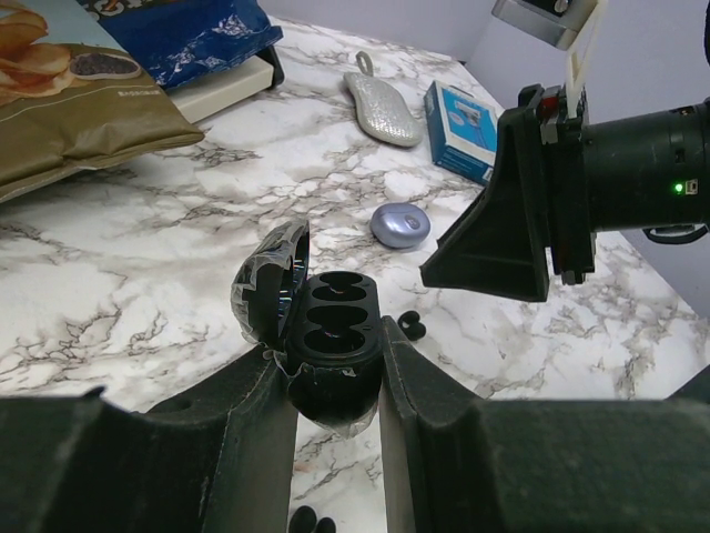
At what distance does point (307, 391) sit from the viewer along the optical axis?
0.102m

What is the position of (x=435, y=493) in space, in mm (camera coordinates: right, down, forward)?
(10, 27, 53)

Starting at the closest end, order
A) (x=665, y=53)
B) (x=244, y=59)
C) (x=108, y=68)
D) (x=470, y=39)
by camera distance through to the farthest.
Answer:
(x=108, y=68)
(x=244, y=59)
(x=665, y=53)
(x=470, y=39)

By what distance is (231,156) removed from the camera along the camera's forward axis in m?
0.415

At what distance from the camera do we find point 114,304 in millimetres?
279

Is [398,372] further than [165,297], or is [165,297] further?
[165,297]

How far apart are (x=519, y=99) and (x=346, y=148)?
289mm

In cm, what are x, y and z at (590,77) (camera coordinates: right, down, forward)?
(39.2, -32.8, 72.4)

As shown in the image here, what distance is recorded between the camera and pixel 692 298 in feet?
2.132

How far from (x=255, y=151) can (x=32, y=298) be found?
24.1 cm

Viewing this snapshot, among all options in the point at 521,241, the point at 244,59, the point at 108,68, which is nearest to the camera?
the point at 521,241

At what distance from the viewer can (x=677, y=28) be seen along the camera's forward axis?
2.044 feet

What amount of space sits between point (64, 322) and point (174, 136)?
0.154 m

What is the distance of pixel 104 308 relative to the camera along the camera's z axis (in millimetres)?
275

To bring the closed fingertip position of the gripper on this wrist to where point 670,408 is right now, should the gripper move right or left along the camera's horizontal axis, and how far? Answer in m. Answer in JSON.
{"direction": "right", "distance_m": 0.031}

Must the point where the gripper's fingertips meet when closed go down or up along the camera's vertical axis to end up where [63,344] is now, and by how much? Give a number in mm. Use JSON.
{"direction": "down", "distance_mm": 24}

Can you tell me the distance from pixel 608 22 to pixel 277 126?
58.9 centimetres

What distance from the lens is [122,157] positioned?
0.975ft

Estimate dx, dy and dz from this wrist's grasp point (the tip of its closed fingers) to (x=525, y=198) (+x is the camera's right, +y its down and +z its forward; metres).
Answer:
(0.089, -0.055, 0.064)

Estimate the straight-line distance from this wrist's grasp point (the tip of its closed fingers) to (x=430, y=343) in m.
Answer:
0.236

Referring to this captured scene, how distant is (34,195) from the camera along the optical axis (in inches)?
11.93

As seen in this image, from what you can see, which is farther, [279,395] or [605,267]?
[605,267]

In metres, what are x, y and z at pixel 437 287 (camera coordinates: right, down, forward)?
(0.052, 0.010, 0.282)

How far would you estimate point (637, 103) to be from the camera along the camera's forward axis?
67.4 centimetres

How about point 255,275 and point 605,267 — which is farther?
point 605,267

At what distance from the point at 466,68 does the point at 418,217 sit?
0.656 metres

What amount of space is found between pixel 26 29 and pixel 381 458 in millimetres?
388
